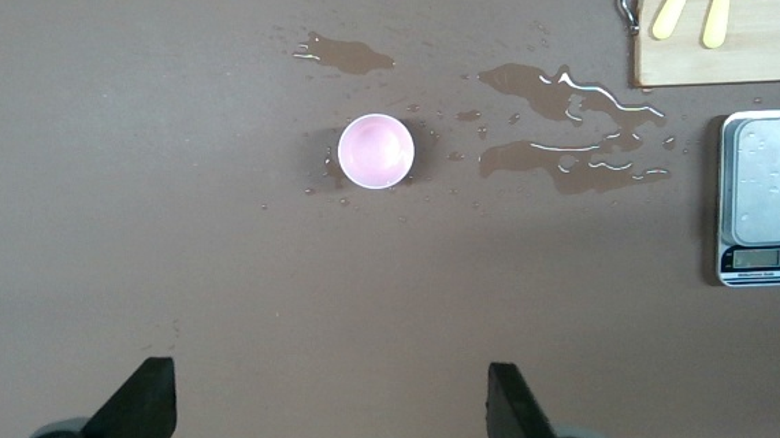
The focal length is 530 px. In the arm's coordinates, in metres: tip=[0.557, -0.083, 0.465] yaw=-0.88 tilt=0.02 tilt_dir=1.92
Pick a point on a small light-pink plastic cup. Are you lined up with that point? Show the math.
Small light-pink plastic cup: pixel (377, 147)
Where the gripper would land: (366, 210)
Gap right in the image ≈ 0.015 m
Gap up in the image ≈ 0.075 m
Image right, in the arm's axes = (cos(yaw), sin(yaw)) = (cos(-0.88), sin(-0.88)) = (0.637, -0.771)
Image up, in the arm's axes = (-sin(yaw), cos(yaw)) = (0.771, 0.637)
Move = gap right × image right + gap up × image up = 0.015 × (0.637, -0.771) + 0.075 × (0.771, 0.637) = (0.067, 0.036) m
Target = tip + move = (0.557, -0.083) + (0.067, 0.036) = (0.624, -0.047) m
Length of the move = √(0.067² + 0.036²) = 0.076 m
Lined up (within 0.02 m)? 0.076 ≥ 0.02, so no
